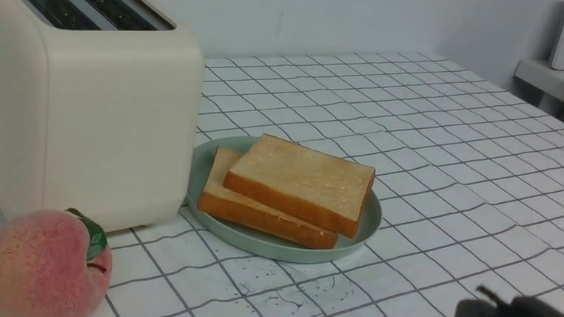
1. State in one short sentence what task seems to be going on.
The robot seems to be preparing to move bread slices between a plate and a toaster.
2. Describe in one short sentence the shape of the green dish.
The green dish is round and shallow.
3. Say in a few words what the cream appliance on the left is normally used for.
Toasting slices of bread
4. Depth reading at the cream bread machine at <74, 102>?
416 millimeters
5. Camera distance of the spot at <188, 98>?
468 millimeters
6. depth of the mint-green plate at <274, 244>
552 millimeters
